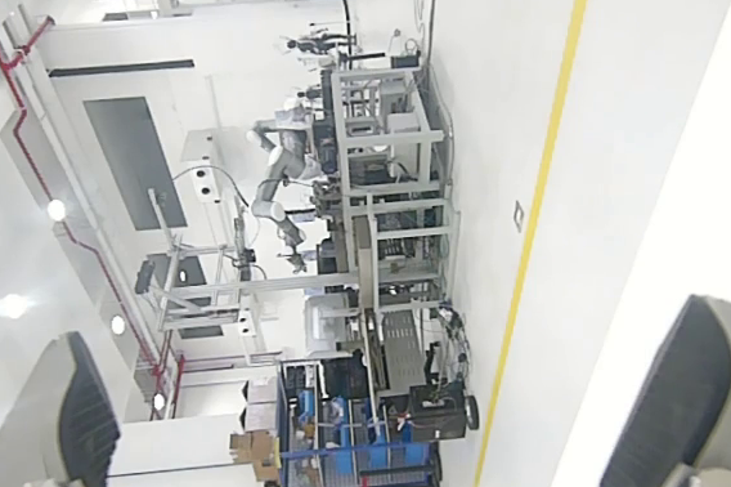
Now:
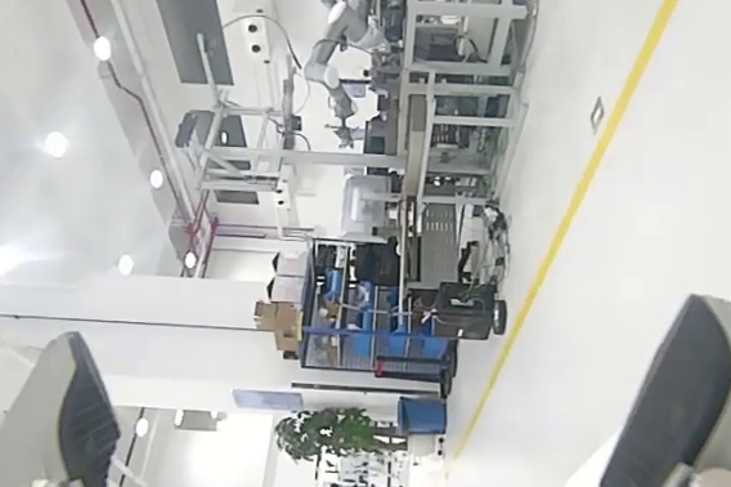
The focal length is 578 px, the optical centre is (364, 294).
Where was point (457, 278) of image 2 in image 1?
[425, 381]
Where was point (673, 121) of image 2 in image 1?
[583, 213]
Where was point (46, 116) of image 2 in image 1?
[3, 281]
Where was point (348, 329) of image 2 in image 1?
[326, 448]
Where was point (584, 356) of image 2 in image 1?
[555, 438]
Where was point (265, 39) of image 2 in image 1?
[213, 182]
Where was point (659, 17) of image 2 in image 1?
[552, 129]
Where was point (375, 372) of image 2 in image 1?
out of view
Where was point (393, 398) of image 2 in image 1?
out of view
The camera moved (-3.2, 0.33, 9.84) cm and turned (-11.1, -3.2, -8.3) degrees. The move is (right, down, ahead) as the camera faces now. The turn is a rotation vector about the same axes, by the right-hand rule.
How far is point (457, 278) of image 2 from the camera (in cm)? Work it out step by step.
Match in image 1: (425, 381)
Lens distortion: small
With the camera's turn undone = (425, 381) rotated by (11.1, 3.2, 8.3) degrees = (452, 279)
Disparity in x = 452 - 457 = -5 px, too small to triangulate
Depth ≈ 475.3 cm
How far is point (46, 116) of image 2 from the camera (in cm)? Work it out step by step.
Match in image 1: (3, 281)
Lens distortion: small
With the camera's turn undone = (3, 281) rotated by (11.1, 3.2, 8.3) degrees = (50, 119)
Disparity in x = 50 - 46 = 4 px, too small to triangulate
Depth ≈ 550.7 cm
